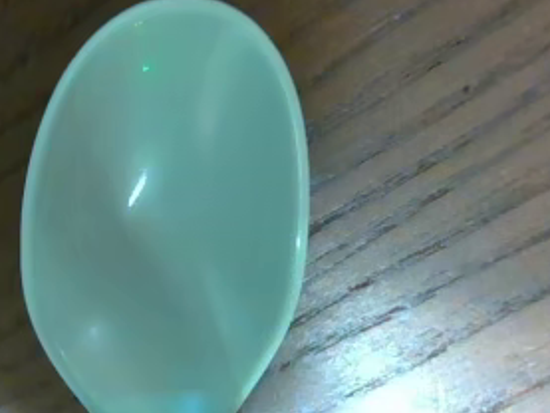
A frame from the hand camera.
For the log: distance between the spot at pixel (505, 346) and the spot at pixel (408, 253) in cm? Just the number.
2.1
Estimate the true distance between the spot at pixel (24, 153) and the spot at pixel (400, 86). (in cm) Just the number.
4.4
Where along the depth axis is the spot at pixel (332, 358), counting from the camera in cm? Just the number.
9.1
